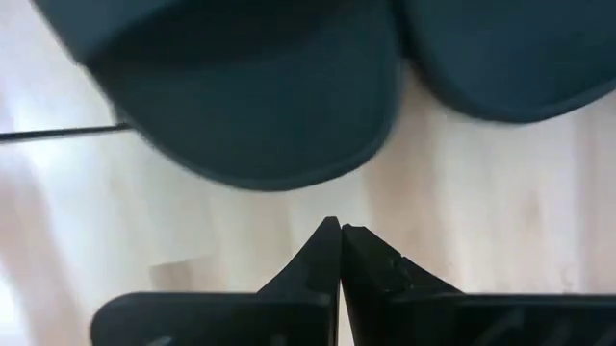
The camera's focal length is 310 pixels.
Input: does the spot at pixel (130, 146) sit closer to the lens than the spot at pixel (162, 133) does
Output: no
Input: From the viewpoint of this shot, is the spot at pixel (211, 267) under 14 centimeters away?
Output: no
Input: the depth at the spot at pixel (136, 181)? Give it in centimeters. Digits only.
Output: 17.5
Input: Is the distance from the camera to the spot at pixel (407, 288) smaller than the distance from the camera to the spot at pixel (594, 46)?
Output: yes
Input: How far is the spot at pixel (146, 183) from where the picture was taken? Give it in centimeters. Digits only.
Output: 17.4
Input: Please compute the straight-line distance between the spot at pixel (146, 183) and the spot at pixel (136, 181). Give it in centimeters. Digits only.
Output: 0.6
